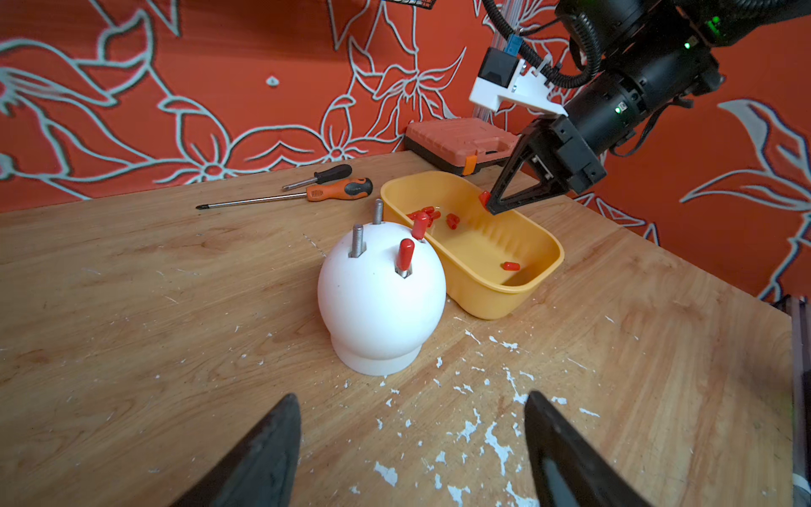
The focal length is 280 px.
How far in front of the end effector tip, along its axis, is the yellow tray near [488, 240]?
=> 35.0 centimetres
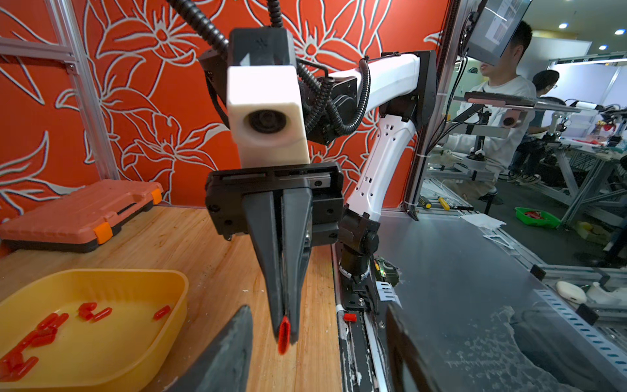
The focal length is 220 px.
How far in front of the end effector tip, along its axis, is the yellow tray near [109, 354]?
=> 12.3 centimetres
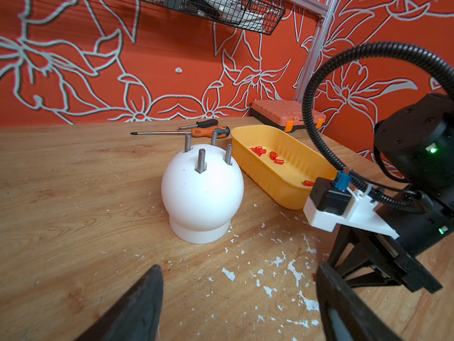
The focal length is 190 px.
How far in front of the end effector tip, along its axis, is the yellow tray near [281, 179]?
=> 23.5 centimetres
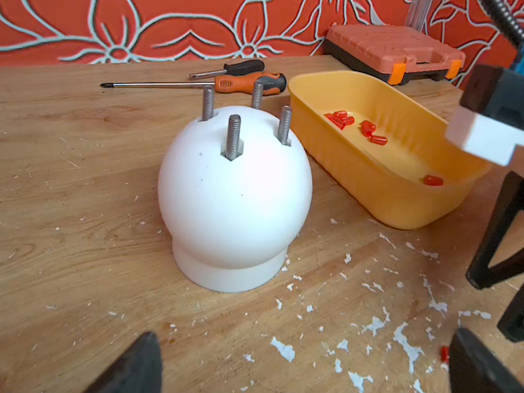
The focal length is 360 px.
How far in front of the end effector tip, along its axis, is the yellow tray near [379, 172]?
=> 23.6 centimetres
